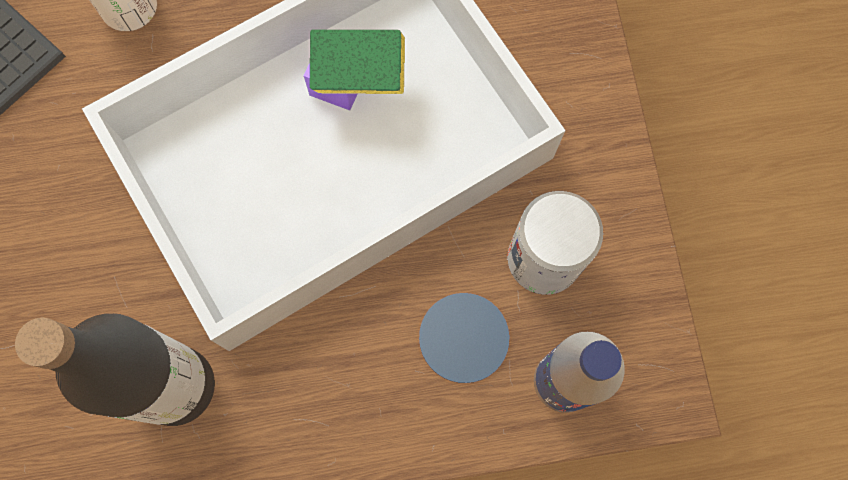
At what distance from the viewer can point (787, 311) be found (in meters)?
1.637

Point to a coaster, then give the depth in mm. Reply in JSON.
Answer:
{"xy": [464, 338], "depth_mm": 821}

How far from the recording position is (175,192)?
0.858 meters

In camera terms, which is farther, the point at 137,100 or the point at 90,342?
the point at 137,100

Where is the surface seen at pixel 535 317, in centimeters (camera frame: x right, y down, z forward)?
(11.0, 7.6, 83.1)

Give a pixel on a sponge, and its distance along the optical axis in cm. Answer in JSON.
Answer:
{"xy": [357, 61], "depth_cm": 80.0}

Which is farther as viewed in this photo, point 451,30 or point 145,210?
point 451,30

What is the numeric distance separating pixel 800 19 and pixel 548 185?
1225mm

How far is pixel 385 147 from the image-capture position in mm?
872

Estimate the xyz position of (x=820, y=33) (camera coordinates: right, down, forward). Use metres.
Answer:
(0.842, -0.439, 1.792)

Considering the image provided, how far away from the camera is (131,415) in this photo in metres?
0.655

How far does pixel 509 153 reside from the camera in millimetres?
795

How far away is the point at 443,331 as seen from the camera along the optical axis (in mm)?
822

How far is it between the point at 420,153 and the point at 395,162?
2.8cm

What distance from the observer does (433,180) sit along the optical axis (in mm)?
863

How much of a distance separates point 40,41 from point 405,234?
444 mm

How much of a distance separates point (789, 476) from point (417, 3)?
1165 millimetres

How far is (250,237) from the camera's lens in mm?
847
